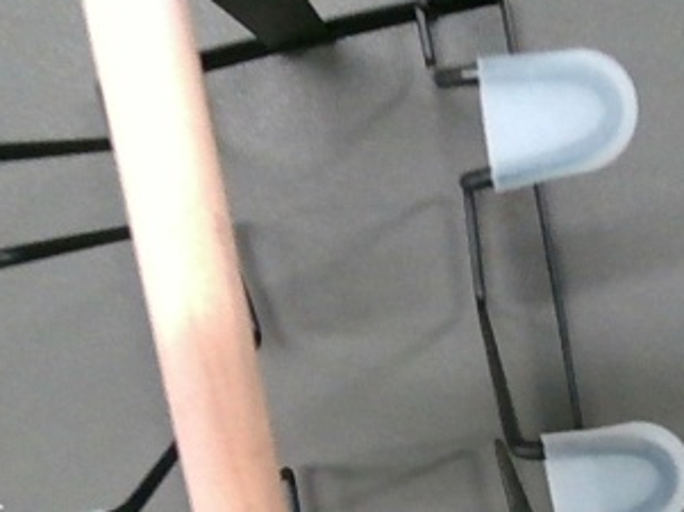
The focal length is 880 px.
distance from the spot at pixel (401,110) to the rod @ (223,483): 0.190 metres
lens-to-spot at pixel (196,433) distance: 0.123 metres
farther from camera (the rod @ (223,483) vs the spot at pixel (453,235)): the spot at pixel (453,235)
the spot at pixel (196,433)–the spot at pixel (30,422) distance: 0.210 metres
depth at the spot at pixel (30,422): 0.311 metres
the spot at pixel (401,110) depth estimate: 0.292 metres
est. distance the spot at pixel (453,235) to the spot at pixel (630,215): 0.058 metres
